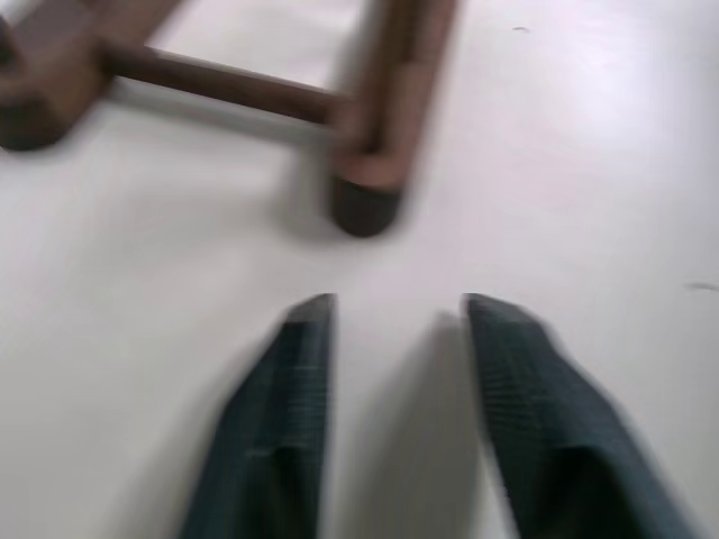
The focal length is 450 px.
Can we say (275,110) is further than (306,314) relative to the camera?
Yes

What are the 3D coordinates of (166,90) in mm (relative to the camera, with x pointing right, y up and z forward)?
(-59, 55, 135)

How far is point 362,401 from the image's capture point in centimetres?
9.3

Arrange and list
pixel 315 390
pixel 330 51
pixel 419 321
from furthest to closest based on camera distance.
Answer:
pixel 330 51
pixel 419 321
pixel 315 390

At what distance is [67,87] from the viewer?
0.12 m

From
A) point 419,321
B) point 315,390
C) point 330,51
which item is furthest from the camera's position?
point 330,51

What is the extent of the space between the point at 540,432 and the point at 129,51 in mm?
137

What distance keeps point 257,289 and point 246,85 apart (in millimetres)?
57

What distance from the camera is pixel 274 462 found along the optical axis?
59 mm

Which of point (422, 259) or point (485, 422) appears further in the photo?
point (422, 259)

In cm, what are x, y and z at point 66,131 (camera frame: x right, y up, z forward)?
(-8.0, 3.8, 12.1)

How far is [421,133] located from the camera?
111 mm

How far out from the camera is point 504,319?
0.258 ft

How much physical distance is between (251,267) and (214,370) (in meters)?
0.03

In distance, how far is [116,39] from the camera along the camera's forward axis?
12.3 centimetres

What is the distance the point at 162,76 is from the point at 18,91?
0.111 feet

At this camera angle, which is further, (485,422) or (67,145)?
(67,145)

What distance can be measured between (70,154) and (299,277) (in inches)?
2.85

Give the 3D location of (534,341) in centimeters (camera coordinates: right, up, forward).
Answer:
(2.9, -1.2, 7.3)

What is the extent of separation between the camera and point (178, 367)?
92mm

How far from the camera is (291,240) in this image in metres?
0.11

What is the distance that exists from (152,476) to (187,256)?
0.159 ft

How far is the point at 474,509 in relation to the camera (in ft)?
0.28
